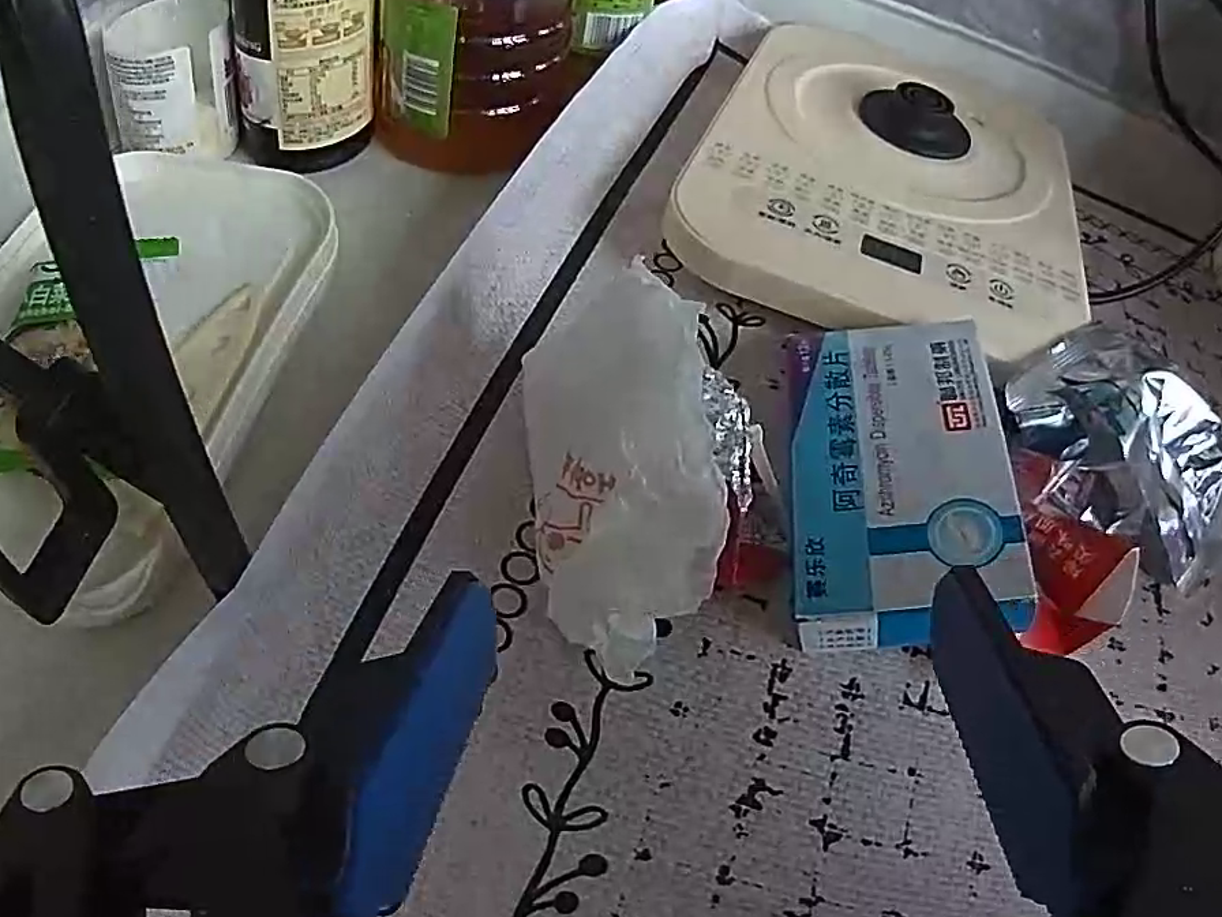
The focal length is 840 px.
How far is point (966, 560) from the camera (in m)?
0.207
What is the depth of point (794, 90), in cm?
37.7
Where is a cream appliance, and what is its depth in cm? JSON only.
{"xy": [857, 188], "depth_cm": 33.3}
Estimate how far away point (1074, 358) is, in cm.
27.4
